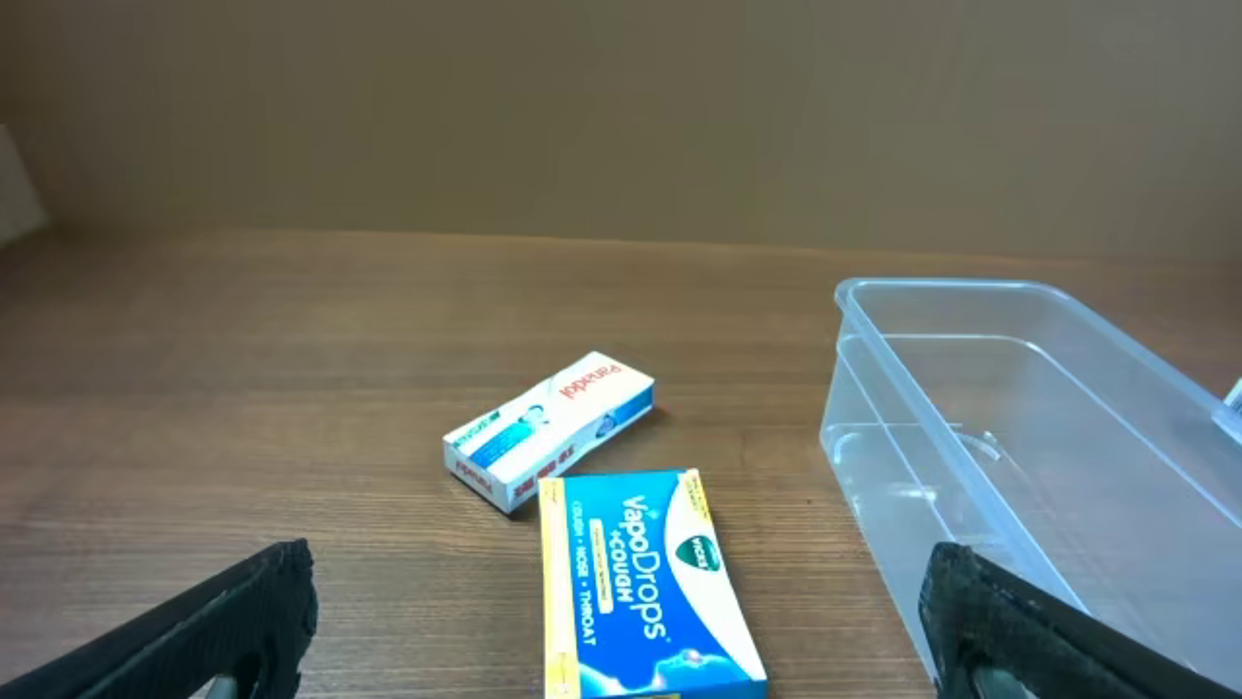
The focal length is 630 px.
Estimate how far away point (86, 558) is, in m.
0.288
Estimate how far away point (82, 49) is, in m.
0.522
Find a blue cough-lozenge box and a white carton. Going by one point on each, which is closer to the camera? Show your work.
Blue cough-lozenge box: at (645, 624), depth: about 24.1 cm
White carton: at (515, 447), depth: about 32.3 cm
Comparison: 24.1 < 32.3
Closer to the camera: blue cough-lozenge box
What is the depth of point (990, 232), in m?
0.619
